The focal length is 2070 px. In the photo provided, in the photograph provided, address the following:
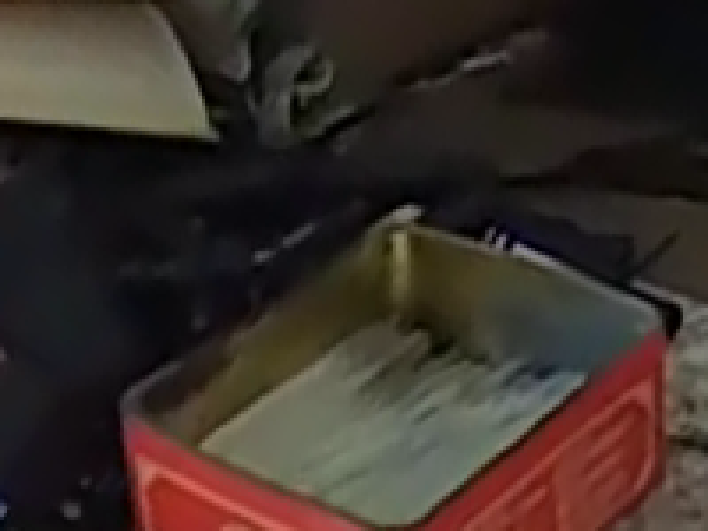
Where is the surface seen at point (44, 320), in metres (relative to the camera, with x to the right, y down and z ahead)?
(-0.082, 0.015, 0.556)

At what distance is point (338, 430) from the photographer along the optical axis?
591mm

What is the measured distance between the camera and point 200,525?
52.7 centimetres

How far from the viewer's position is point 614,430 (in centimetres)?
54.1

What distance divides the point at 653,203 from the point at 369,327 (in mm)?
181

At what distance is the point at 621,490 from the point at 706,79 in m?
0.480

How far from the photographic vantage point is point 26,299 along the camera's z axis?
0.552 m

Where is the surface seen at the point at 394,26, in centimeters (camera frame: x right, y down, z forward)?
(1.7, -9.7, 84.1)

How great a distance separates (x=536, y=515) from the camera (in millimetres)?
527

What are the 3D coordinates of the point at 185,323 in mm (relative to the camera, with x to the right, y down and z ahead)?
(-48, 17, 592)

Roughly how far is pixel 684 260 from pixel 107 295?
0.276 m

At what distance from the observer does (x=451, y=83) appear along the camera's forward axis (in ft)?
2.898

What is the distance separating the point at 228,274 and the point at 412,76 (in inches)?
11.33

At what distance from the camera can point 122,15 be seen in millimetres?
752

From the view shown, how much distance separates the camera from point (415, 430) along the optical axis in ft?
1.944

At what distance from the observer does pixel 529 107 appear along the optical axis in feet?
2.830
